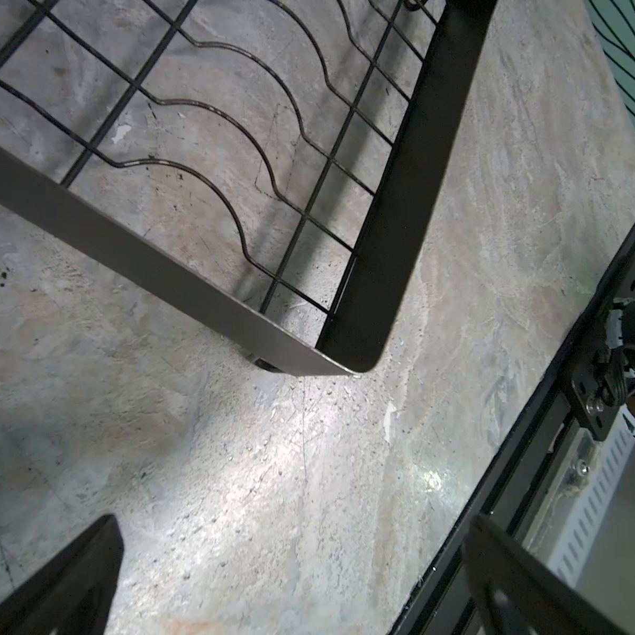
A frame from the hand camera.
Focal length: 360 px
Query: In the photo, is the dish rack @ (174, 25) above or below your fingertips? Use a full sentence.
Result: In the photo, the dish rack @ (174, 25) is above the fingertips.
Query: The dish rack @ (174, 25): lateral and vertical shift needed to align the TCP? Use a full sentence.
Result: Lining up the fingers on the dish rack @ (174, 25) means moving them 5.7 cm left and 13.2 cm up.
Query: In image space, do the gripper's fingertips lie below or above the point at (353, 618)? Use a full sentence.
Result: The gripper's fingertips appear above the point at (353, 618) in the picture.
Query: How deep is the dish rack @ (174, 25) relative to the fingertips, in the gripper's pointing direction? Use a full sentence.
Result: Measured along the approach axis, the fingertips are short of the dish rack @ (174, 25) by 15.3 cm.
